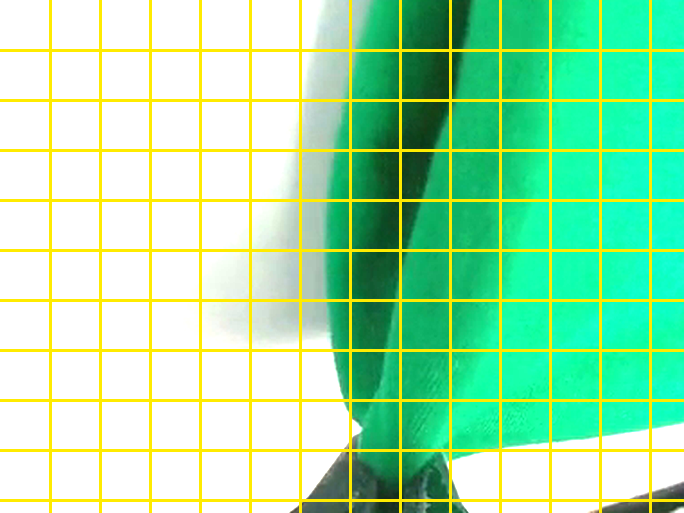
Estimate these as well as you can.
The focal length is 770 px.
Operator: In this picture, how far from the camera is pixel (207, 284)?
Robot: 5.6 inches
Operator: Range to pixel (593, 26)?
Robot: 4.9 inches
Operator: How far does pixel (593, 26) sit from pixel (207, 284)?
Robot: 3.1 inches
